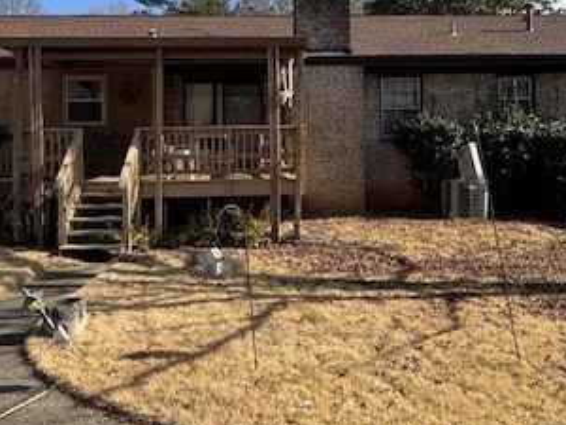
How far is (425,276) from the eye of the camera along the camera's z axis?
9071mm

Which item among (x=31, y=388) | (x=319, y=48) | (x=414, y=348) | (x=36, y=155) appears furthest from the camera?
(x=319, y=48)

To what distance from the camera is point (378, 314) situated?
736 cm

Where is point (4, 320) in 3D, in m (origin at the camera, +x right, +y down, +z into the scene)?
(-2.91, 1.11, 7.19)

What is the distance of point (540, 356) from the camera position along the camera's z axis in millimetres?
6059

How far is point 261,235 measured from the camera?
11.3 meters

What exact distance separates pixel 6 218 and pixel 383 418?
28.1 feet

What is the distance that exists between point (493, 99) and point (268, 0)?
81.3 feet

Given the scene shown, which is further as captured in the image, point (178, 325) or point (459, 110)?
point (459, 110)

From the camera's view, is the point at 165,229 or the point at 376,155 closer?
the point at 165,229

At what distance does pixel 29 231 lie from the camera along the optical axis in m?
11.1

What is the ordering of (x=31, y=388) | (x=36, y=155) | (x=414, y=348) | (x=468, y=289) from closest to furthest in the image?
(x=31, y=388) → (x=414, y=348) → (x=468, y=289) → (x=36, y=155)

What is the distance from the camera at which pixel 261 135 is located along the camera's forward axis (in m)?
11.7

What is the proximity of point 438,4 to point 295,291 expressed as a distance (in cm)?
2453

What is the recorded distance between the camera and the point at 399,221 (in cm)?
1316

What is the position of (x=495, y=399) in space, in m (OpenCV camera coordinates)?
(1.54, 1.34, 5.12)

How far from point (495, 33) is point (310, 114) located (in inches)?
228

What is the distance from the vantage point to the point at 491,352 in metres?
6.16

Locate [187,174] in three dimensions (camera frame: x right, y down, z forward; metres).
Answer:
(-1.65, -0.67, 11.67)

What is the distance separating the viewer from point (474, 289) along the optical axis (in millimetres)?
8366

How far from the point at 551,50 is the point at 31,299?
42.5ft

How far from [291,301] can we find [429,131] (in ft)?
23.5

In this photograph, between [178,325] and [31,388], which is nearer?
[31,388]
